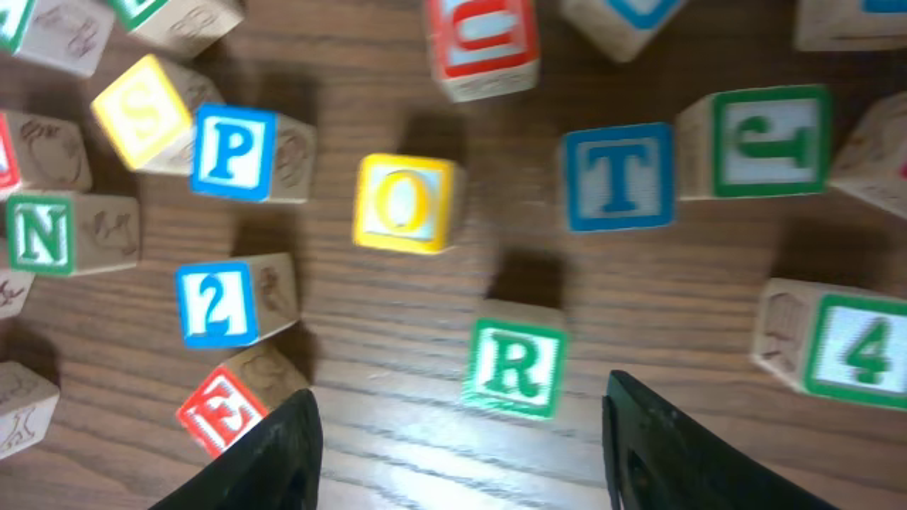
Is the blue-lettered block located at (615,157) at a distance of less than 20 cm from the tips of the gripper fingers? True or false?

True

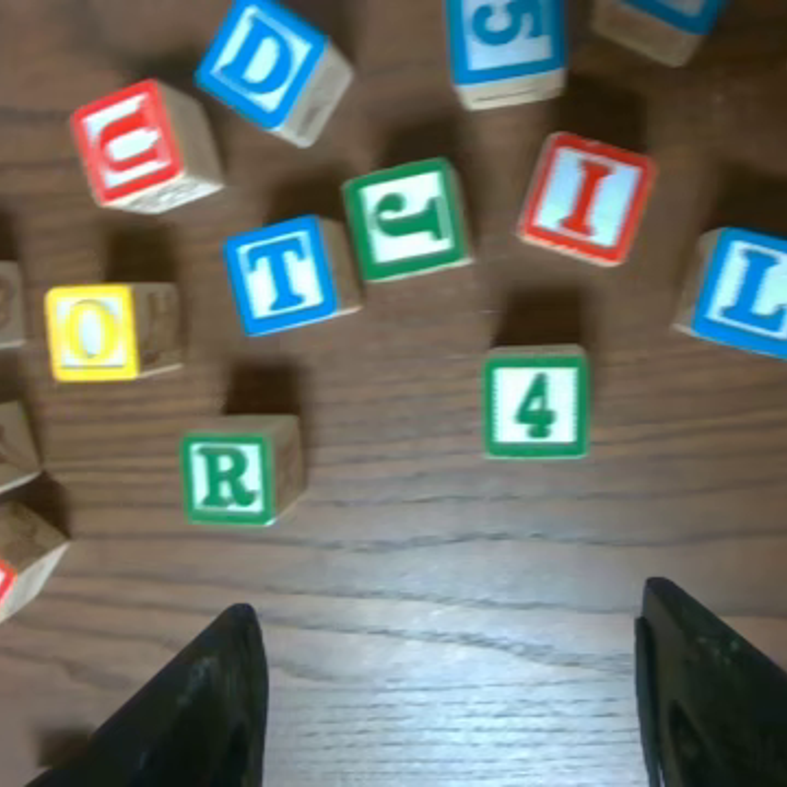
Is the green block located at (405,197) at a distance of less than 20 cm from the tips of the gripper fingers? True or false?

True

